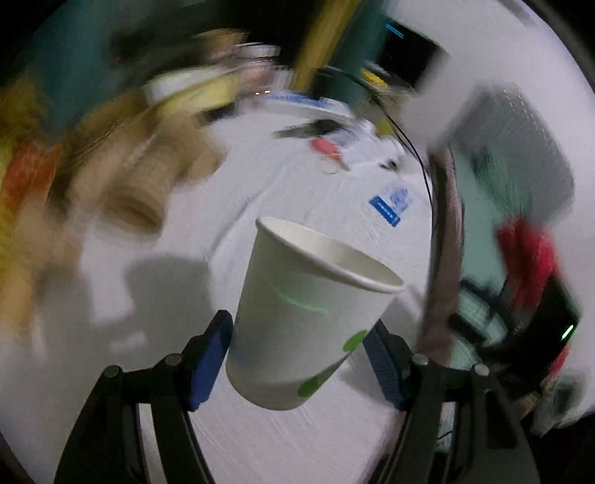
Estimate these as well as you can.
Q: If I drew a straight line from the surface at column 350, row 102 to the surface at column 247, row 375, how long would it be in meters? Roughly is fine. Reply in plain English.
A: The surface at column 350, row 102 and the surface at column 247, row 375 are 1.07 m apart.
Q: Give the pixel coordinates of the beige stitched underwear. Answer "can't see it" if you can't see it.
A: can't see it
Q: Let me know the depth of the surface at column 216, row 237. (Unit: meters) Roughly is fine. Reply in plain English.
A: The surface at column 216, row 237 sits 0.24 m from the camera.
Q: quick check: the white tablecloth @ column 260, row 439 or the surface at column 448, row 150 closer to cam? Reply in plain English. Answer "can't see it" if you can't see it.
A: Between the white tablecloth @ column 260, row 439 and the surface at column 448, row 150, the lens is nearest to the white tablecloth @ column 260, row 439.
